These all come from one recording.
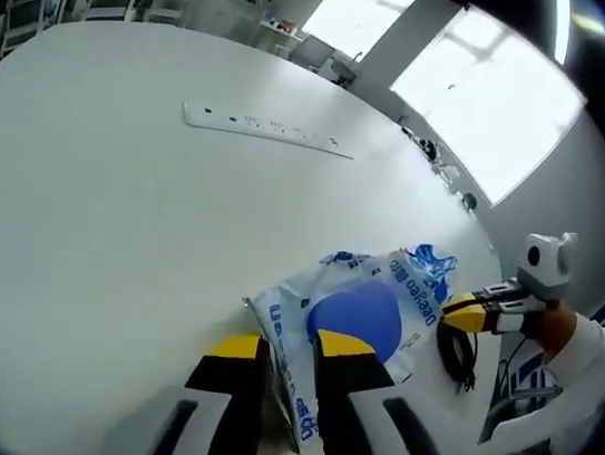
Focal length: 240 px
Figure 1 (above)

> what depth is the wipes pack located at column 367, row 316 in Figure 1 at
7.2 inches
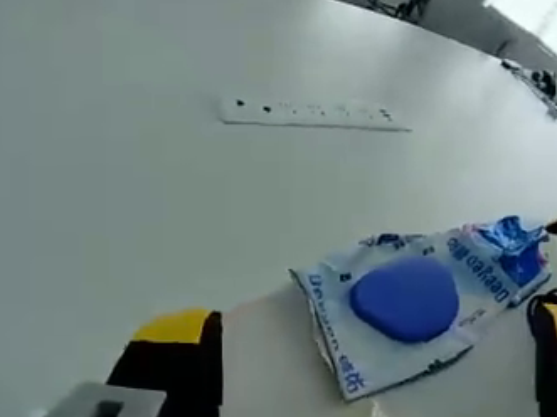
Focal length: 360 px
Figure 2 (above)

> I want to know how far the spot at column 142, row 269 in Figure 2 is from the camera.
9.6 inches
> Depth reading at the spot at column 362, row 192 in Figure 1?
13.6 inches
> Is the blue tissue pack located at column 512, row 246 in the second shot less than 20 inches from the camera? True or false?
True
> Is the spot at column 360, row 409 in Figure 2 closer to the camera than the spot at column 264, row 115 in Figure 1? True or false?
True
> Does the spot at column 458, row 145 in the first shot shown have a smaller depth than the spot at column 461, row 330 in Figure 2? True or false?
False
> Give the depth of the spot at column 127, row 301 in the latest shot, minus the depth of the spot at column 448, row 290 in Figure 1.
-4.2 inches
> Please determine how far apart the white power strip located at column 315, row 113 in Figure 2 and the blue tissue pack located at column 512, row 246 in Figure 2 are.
11.8 inches
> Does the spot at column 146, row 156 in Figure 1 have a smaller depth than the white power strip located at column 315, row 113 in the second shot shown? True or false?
True
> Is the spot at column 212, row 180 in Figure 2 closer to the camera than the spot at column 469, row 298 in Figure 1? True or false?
False
